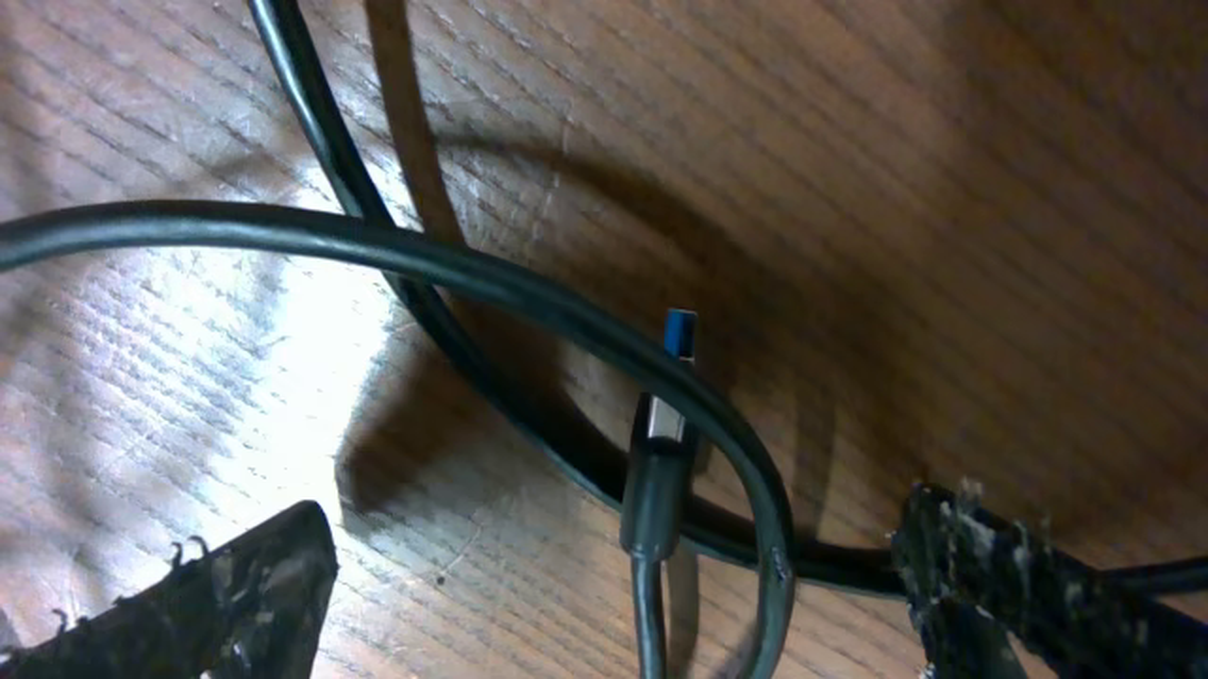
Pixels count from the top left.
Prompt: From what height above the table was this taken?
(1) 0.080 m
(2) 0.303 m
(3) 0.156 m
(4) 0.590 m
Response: 1

